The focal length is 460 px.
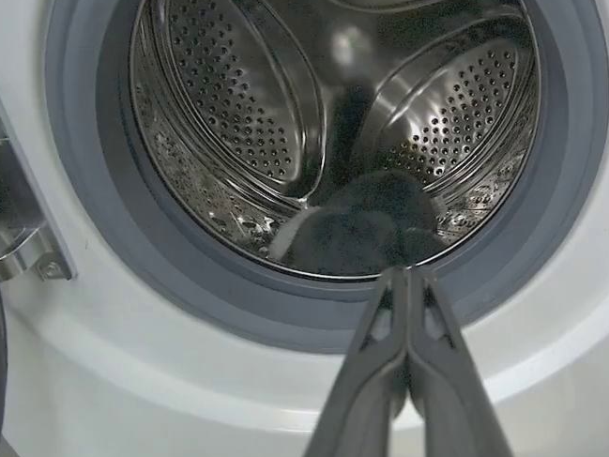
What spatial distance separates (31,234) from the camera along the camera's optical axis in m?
0.333

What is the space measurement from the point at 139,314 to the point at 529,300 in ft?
0.984

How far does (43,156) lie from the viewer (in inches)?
12.46

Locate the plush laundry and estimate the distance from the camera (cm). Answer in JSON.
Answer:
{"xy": [368, 228], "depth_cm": 49.9}

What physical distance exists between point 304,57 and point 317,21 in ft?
0.164

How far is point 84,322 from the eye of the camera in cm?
38.3

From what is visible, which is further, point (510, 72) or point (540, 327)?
point (510, 72)

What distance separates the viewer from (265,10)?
618 millimetres

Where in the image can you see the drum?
(246, 115)

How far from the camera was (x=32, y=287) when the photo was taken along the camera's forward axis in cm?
36.0

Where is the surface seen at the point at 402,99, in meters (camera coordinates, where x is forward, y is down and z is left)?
(0.649, -0.183, -0.134)

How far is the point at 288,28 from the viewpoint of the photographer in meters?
0.621

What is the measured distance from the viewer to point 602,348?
324 millimetres

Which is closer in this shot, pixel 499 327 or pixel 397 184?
pixel 499 327

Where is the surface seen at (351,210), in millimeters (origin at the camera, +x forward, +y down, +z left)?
(520, -20, -49)

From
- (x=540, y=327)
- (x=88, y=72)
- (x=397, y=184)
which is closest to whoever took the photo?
(x=88, y=72)

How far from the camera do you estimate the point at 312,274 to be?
451 mm

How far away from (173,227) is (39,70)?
0.138 m

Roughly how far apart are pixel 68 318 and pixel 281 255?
0.187 metres
